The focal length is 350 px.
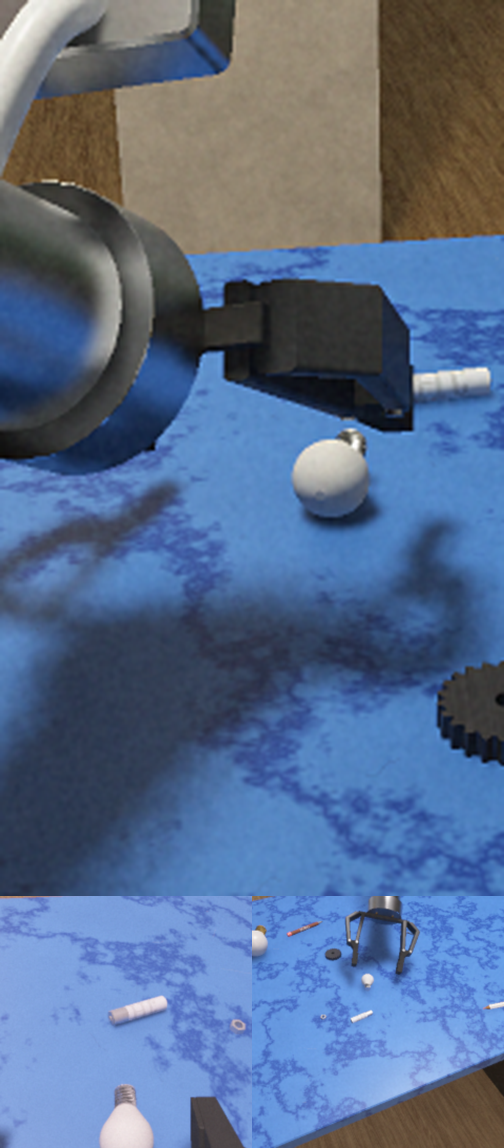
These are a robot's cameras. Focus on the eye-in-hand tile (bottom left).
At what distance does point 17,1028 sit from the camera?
226 mm

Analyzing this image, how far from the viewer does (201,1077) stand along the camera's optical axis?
0.224 meters

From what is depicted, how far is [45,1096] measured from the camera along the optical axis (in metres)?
0.198

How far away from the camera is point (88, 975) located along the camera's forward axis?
27.2cm

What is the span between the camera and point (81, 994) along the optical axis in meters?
0.256

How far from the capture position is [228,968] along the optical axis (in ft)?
1.016

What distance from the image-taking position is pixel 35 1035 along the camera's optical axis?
0.224m

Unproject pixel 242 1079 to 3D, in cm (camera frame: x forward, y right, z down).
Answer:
(22.8, 7.5, 3.6)

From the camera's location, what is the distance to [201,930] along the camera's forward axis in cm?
34.9

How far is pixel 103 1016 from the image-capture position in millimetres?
245
